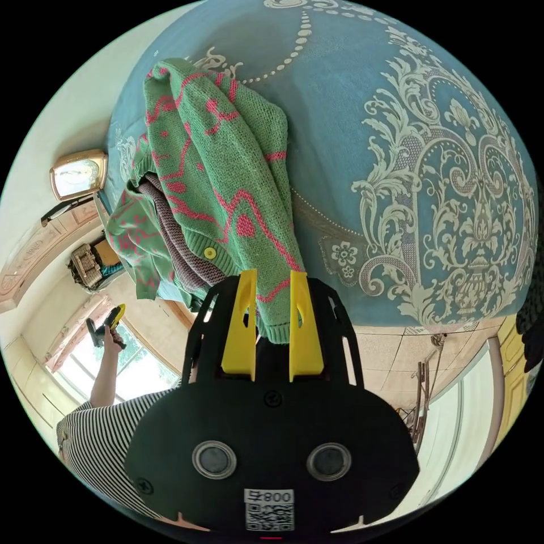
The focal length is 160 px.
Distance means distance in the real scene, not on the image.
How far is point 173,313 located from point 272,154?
353.0 cm

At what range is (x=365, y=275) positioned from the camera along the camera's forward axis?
0.20m

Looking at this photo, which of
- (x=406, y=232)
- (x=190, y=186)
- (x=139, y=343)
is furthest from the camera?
(x=139, y=343)

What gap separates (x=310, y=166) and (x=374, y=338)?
3.703 ft

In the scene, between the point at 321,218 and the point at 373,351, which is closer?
the point at 321,218

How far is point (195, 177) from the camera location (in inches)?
7.78

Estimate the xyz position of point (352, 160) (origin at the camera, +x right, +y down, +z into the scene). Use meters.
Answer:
(0.087, -0.131, 0.135)

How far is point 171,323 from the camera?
2.86 m

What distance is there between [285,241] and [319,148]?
121 millimetres

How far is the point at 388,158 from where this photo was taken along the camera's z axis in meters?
0.11

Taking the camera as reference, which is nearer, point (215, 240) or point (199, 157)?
point (199, 157)

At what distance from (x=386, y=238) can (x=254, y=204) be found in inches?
6.63

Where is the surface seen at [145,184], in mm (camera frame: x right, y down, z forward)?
(-312, -229, 274)

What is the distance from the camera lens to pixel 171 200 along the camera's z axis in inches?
8.34

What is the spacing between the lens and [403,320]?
204 mm

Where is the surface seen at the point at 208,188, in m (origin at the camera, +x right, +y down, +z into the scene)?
(-0.098, -0.135, 0.208)

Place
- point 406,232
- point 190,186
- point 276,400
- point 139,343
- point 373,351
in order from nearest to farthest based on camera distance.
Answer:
1. point 276,400
2. point 406,232
3. point 190,186
4. point 373,351
5. point 139,343

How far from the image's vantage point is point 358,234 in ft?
0.60

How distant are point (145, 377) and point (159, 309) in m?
1.63

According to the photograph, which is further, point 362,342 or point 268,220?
point 362,342

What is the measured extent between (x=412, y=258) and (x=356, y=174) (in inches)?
4.91

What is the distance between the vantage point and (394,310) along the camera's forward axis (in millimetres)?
206

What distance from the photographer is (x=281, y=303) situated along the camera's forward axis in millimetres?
234
